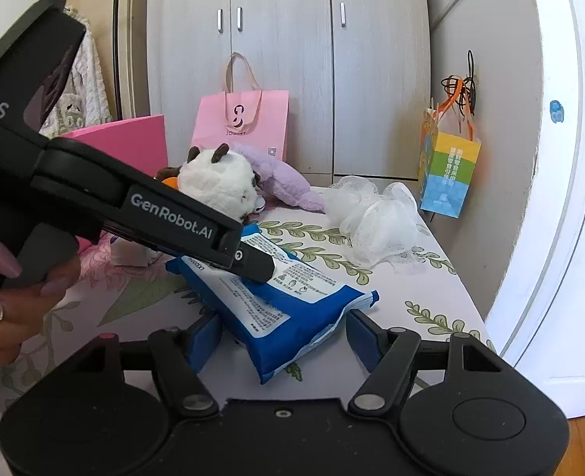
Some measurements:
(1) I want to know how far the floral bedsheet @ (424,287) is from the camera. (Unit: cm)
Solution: About 19.3 cm
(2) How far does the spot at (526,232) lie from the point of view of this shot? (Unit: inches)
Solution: About 15.1 in
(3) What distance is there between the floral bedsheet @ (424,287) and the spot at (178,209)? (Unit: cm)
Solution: About 17.0 cm
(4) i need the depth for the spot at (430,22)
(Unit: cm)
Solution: About 77.3 cm
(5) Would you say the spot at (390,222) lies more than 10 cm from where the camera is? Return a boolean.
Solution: True
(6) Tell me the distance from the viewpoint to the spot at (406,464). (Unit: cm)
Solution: About 3.8 cm
